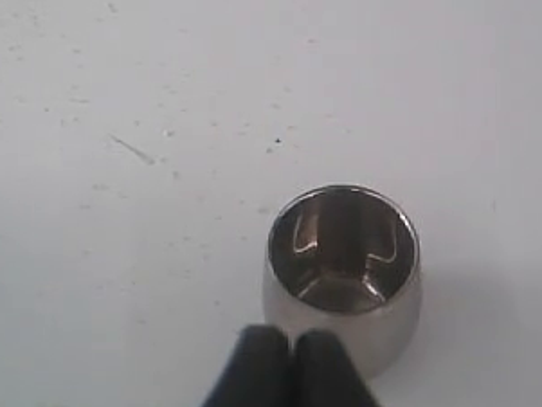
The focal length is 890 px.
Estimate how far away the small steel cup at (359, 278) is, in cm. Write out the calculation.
True size ≈ 7.5 cm
Edges: (271, 233), (418, 308)
Size in the image = √((418 - 271)² + (308 - 233)²) = 165 px
Distance from the camera = focal length × true size / size in the image = 890 × 7.5 / 165 = 40.5 cm
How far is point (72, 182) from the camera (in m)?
0.51
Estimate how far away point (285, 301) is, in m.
0.38
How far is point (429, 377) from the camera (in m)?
0.42
